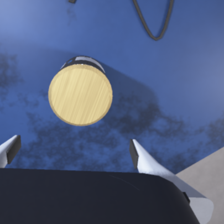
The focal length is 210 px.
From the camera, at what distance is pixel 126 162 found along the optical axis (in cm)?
40.4

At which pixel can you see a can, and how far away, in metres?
(80,92), 0.235 metres

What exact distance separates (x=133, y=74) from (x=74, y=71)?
14.3 centimetres

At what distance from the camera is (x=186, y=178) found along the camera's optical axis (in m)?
1.62

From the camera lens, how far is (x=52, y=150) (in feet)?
1.24

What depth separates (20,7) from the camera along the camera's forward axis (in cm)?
29.3

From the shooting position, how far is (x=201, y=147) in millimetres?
410

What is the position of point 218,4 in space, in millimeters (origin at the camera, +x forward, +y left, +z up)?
(325, -155, 158)

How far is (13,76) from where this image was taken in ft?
1.07

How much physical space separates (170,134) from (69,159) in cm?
18.9

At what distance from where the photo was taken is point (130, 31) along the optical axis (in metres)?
0.32

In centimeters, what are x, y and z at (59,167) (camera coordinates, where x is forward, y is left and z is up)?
(39.3, 9.9, -10.6)

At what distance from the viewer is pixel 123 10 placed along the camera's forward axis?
1.024 feet
